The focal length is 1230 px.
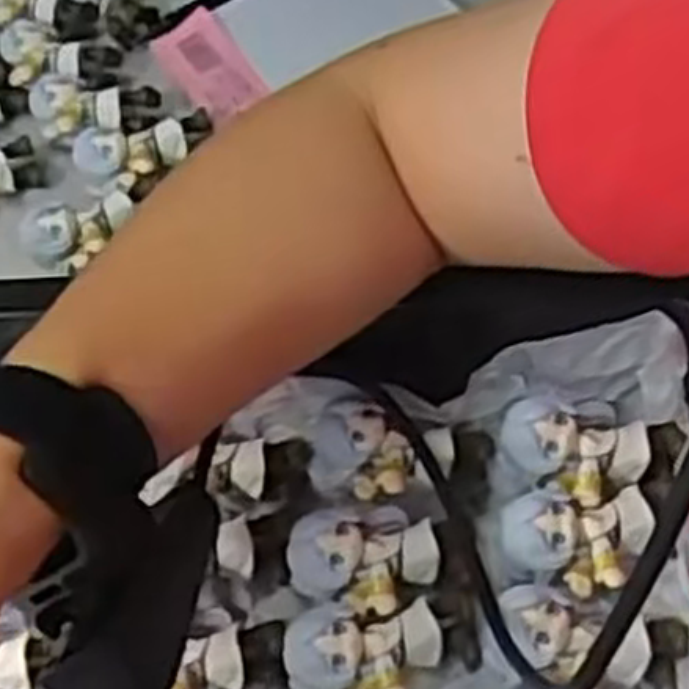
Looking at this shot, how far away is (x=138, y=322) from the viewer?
0.327 m

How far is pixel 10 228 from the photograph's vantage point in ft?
1.736

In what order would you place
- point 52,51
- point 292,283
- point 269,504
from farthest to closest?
1. point 52,51
2. point 269,504
3. point 292,283

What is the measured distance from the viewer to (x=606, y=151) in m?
0.306

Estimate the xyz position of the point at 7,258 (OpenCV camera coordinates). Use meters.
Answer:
(-0.143, -0.037, 0.532)

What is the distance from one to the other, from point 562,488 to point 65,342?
17.2 cm

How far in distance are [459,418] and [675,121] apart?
0.168 m

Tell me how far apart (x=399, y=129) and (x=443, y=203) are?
26mm

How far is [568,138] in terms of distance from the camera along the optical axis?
1.024ft

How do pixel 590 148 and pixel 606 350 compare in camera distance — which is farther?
pixel 606 350

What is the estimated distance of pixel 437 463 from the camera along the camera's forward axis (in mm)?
416

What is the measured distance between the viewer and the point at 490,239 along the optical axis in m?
0.380

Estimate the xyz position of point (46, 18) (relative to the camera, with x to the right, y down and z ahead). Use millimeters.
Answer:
(-131, -144, 553)

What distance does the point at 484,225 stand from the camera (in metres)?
0.375

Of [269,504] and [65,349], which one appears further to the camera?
[269,504]

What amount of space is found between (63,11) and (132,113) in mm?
61

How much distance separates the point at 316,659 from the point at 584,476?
0.105 metres

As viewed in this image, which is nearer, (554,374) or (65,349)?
(65,349)

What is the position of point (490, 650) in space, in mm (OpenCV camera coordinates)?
(47, 98, 388)

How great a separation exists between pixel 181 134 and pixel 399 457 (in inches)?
7.32

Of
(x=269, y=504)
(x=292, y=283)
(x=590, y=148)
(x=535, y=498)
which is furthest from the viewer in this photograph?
(x=269, y=504)

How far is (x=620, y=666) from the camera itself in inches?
14.75

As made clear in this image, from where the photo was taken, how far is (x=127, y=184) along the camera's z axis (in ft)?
1.691
